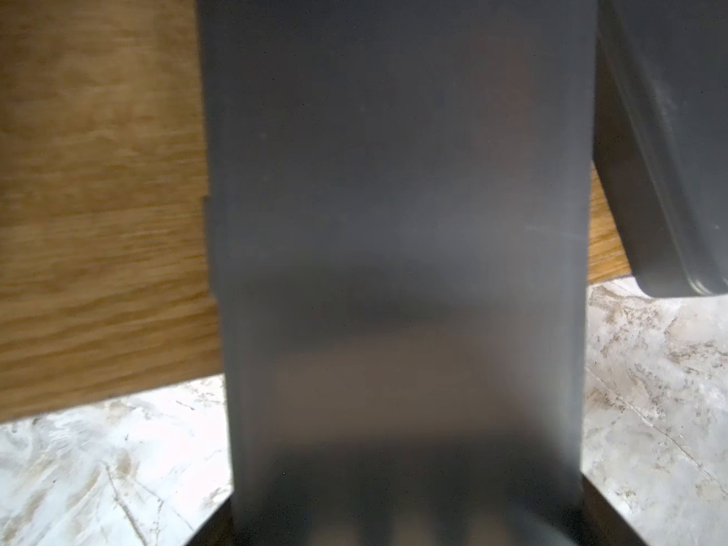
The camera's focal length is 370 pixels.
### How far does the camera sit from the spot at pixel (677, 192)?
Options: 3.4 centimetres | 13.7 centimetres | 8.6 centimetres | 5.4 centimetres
8.6 centimetres

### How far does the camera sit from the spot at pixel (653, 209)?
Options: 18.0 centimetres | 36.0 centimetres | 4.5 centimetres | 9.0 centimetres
9.0 centimetres

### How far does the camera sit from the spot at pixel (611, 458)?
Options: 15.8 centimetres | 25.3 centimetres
25.3 centimetres

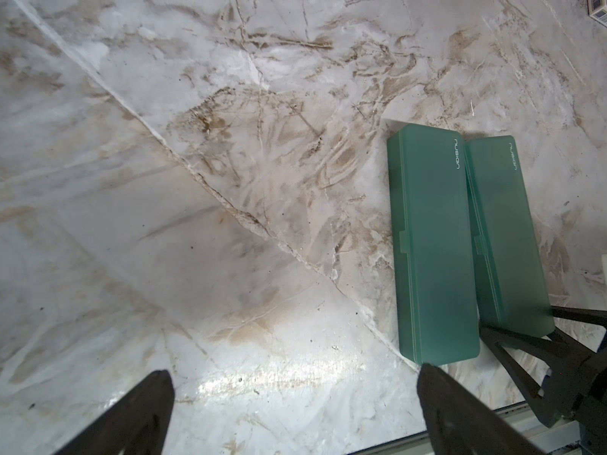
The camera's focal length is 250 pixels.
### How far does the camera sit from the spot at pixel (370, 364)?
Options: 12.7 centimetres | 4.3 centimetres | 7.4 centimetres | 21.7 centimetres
21.7 centimetres

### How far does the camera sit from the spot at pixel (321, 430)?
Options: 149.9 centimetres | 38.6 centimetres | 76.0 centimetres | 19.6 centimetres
19.6 centimetres

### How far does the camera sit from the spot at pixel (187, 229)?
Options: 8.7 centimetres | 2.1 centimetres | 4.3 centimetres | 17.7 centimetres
17.7 centimetres

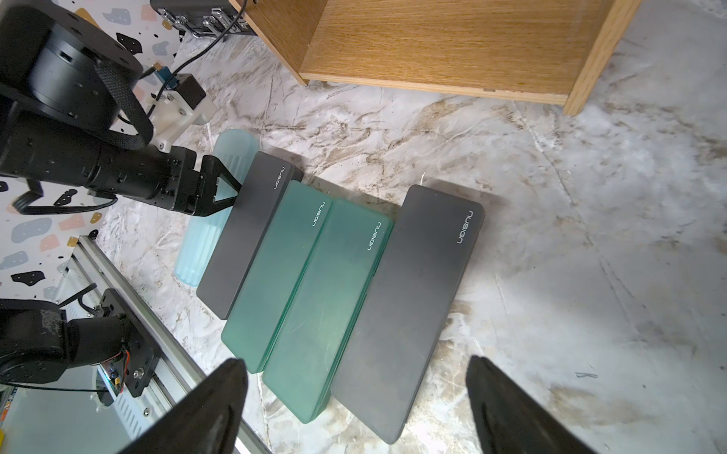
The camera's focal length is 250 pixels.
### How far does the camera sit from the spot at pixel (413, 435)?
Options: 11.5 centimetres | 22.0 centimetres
22.0 centimetres

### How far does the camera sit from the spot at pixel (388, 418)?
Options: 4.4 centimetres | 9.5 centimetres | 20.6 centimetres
20.6 centimetres

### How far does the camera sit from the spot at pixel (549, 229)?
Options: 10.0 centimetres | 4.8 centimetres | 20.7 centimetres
20.7 centimetres

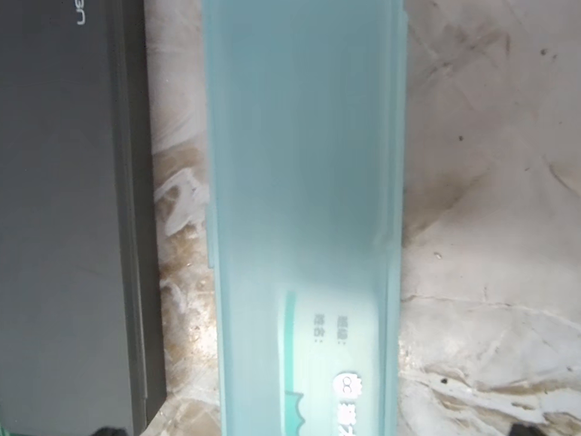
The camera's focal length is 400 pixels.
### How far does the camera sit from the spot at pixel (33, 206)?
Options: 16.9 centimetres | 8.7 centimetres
16.9 centimetres

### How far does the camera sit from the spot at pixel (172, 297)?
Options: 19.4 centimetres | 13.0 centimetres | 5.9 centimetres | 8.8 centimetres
19.4 centimetres

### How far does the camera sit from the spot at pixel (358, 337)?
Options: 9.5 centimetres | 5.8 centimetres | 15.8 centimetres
15.8 centimetres

